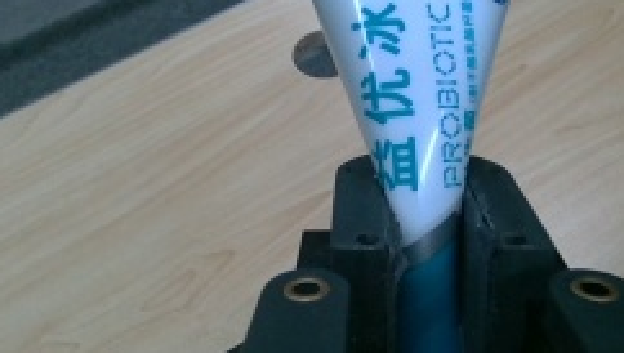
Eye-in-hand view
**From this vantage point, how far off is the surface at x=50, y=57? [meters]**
approx. 1.358 meters

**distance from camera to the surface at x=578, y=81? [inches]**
approx. 15.3 inches

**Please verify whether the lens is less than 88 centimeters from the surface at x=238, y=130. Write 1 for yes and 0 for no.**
1

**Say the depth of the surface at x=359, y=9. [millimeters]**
approx. 79 millimeters

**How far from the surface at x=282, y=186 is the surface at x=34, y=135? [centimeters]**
approx. 18.4 centimeters

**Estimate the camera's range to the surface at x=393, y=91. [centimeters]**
approx. 8.3 centimeters

